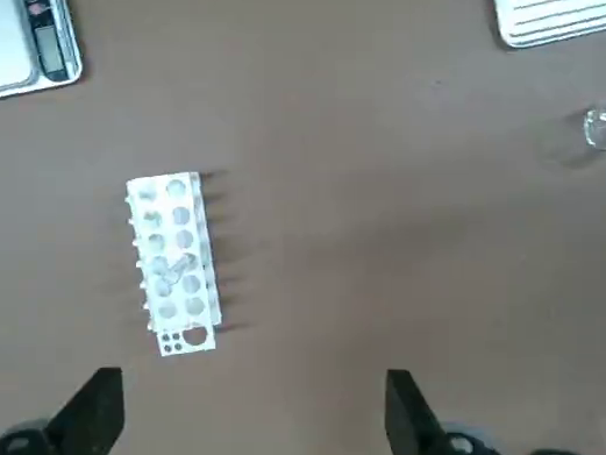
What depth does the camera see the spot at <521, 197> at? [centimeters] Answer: Roughly 67.5 cm.
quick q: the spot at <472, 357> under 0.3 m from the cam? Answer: Nope.
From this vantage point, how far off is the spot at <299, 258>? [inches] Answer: Roughly 25.8 in.
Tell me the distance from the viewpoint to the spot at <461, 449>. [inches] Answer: Roughly 3.7 in.
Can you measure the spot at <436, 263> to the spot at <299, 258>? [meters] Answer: Roughly 0.204 m.
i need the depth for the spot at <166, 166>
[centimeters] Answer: Roughly 62.0 cm.
